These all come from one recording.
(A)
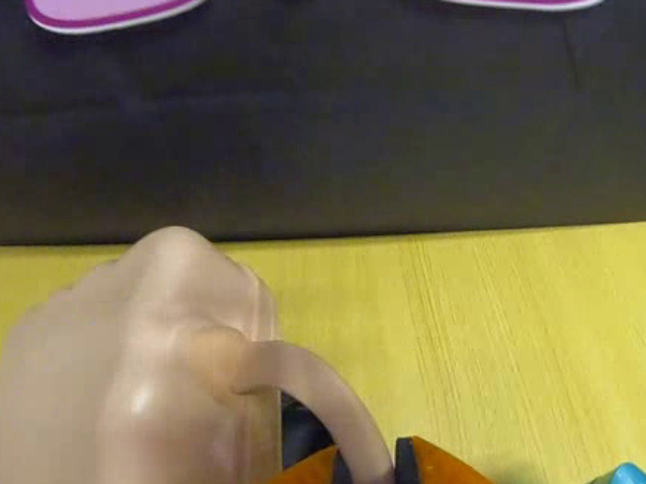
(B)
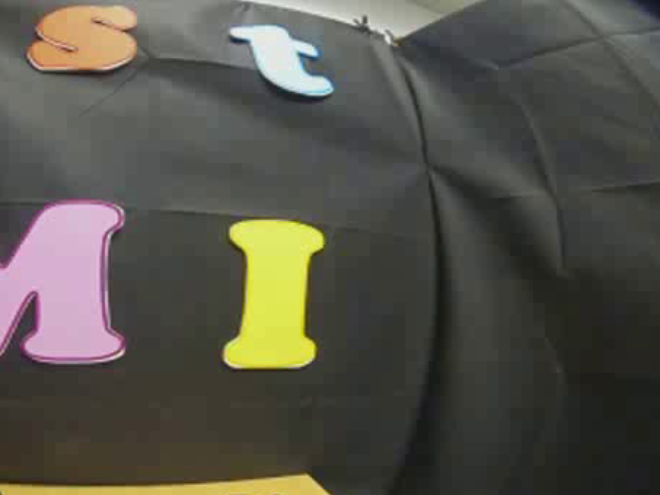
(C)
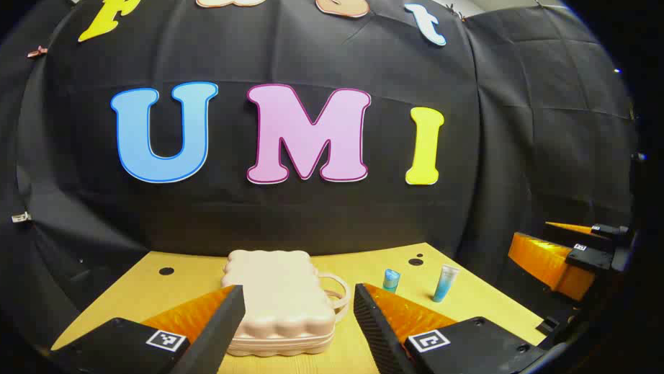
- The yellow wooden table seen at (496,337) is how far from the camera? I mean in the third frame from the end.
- 44.3 cm.
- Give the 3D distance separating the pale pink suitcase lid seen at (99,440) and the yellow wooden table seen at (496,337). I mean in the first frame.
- 40.2 cm.
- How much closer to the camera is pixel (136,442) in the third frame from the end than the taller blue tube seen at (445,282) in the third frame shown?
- 37.2 cm.
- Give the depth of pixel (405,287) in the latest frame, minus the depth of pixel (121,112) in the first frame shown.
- 31.3 cm.
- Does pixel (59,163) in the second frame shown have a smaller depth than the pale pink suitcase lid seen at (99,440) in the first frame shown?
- Nope.
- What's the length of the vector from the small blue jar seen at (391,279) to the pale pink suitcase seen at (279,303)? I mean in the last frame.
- 24.3 cm.
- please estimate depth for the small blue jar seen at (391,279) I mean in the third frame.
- 45.8 cm.
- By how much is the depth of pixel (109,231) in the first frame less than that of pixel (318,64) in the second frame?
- 34.1 cm.
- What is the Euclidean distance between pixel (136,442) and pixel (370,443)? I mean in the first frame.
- 7.2 cm.
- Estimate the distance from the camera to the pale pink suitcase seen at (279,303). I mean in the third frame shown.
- 34.7 cm.
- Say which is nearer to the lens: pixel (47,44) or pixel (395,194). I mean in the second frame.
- Pixel (47,44).
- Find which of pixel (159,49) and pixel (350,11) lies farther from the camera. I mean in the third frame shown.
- Pixel (350,11).
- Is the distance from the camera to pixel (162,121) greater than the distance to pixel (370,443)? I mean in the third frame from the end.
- Yep.
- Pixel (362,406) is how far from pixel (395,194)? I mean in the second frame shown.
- 46.9 cm.
